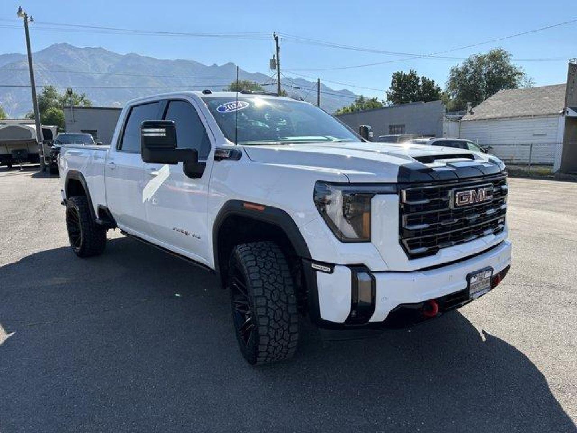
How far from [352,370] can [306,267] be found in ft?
3.07

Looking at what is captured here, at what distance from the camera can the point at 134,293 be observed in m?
4.54

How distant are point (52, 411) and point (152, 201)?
6.61 ft

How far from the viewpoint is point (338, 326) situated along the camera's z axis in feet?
8.39

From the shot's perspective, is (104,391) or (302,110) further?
(302,110)

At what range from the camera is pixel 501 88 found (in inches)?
2255

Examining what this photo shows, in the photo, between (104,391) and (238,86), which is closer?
(104,391)

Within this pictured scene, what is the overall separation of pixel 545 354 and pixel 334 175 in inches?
83.2

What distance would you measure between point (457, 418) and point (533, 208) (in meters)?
8.97

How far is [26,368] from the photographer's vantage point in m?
3.08

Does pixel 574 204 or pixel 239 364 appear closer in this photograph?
pixel 239 364

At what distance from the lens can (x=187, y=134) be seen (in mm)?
3859

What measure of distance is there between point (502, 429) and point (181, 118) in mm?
3361

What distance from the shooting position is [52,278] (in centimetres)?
508

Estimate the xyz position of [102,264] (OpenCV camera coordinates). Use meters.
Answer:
(-2.38, 0.61, 5.64)

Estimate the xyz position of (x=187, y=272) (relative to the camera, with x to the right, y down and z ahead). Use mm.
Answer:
(-1186, 662, 5184)

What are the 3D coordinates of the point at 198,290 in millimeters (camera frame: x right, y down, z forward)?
(-948, 771, 4621)

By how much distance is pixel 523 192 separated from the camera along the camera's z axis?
44.8ft

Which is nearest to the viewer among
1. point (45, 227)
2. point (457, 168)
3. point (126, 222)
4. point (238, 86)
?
point (457, 168)

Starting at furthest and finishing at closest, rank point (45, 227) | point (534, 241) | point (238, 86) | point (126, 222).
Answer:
point (45, 227)
point (534, 241)
point (126, 222)
point (238, 86)

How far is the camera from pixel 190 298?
14.4 ft

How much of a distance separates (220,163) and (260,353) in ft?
4.55

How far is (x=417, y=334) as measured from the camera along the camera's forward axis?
354 cm
